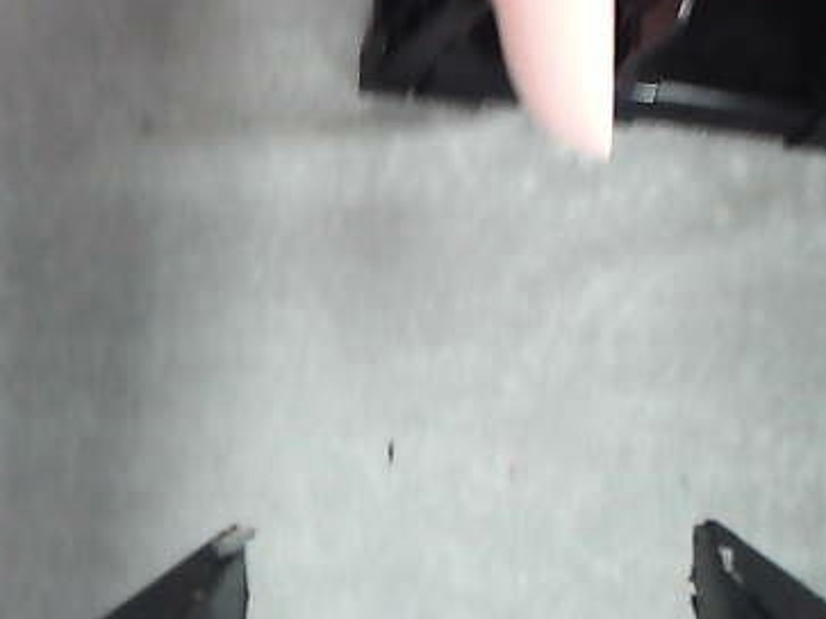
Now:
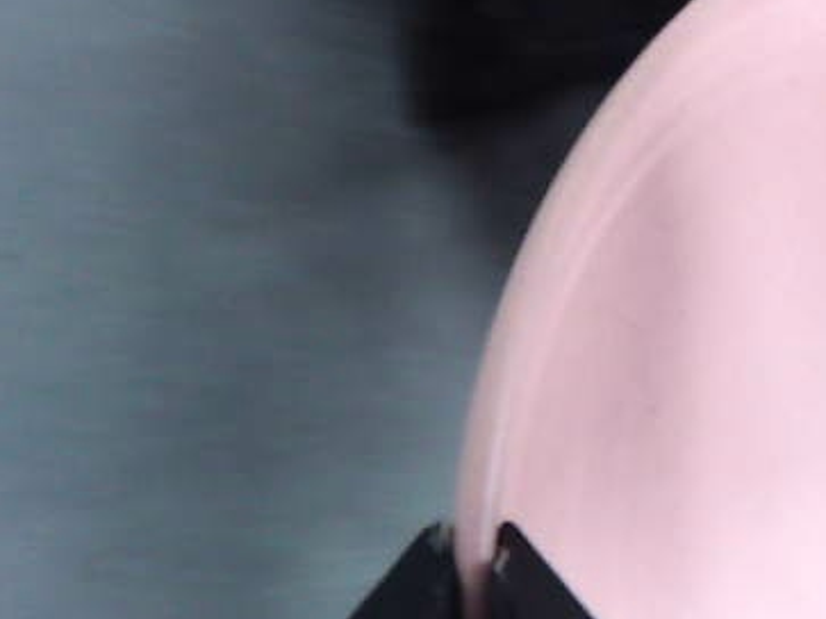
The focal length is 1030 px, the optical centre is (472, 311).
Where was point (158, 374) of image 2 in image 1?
[35, 264]
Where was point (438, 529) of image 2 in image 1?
on the gripper
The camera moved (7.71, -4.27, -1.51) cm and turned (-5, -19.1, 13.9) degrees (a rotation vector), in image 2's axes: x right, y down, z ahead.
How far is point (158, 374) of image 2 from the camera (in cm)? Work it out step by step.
Same point in image 1: (35, 264)
Lens distortion: small
Without the rotation = (35, 264) rotated by (5, 19.1, -13.9) degrees = (389, 240)
Parallax in x = 389 - 158 = 231 px
Pixels from centre = 389 - 472 = -83 px
Depth = (focal length * move right - pixels from centre * move ahead) / parallax = (1030 * 7.71 - (-83) * (-1.51)) / 231 = (7941.3 - 125.33) / 231 = 7815.97 / 231 = 33.8 cm
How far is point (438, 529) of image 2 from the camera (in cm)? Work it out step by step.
Same point in image 1: it moves with the camera, so can't triangulate
Depth by eye ≈ 12.2 cm
